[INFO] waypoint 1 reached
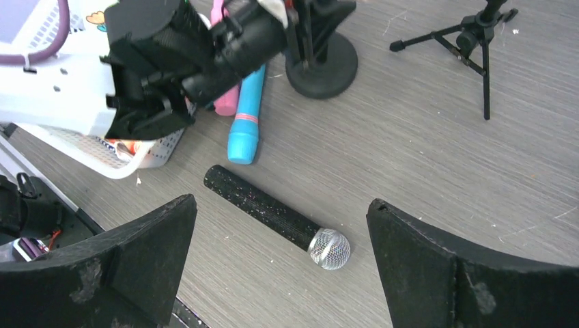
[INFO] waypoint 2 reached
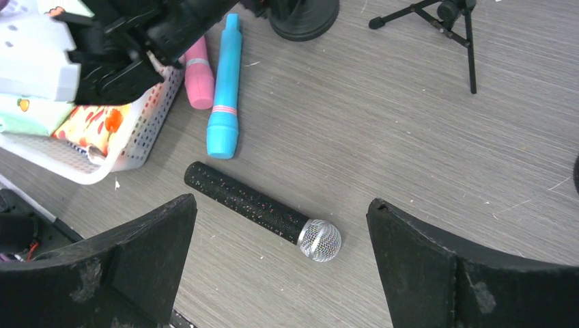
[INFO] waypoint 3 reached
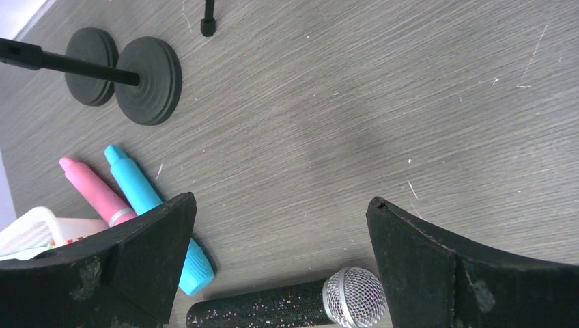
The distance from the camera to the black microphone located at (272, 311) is 288 millimeters.
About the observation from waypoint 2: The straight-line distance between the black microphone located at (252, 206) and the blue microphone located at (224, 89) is 176 millimeters.
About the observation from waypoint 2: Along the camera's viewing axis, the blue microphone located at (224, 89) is 426 millimeters out.
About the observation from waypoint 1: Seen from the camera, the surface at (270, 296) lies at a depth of 409 millimeters.
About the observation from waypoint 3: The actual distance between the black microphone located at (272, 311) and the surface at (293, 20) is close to 287 millimeters.
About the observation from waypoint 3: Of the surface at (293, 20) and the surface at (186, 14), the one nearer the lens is the surface at (293, 20).
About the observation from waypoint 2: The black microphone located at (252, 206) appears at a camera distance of 384 millimeters.
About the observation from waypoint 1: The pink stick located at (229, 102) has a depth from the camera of 455 millimeters.
